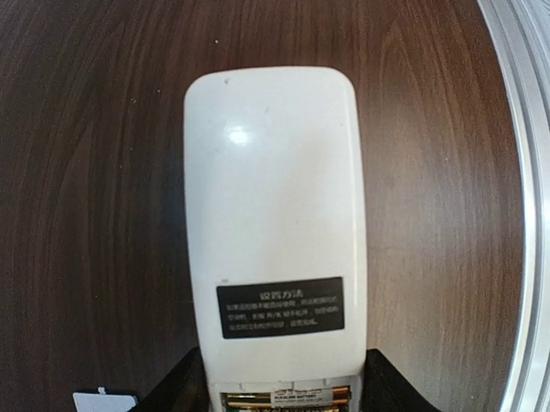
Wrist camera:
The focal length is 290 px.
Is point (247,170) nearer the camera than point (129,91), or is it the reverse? point (247,170)
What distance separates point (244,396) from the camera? 0.082 m
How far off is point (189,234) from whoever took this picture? 0.081 m
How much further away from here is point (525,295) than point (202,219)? 0.051 m
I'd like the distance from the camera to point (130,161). 0.141 m
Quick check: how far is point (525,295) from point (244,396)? 0.172 m
